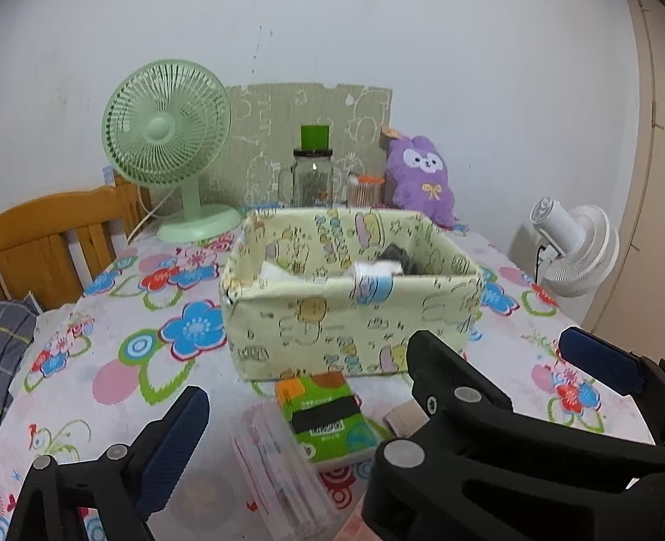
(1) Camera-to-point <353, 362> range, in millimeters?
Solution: Around 230 mm
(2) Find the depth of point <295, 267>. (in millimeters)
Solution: Around 341 mm
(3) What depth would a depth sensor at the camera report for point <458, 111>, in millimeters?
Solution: Around 624 mm
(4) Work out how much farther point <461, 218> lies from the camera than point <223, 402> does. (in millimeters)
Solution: Around 548 mm
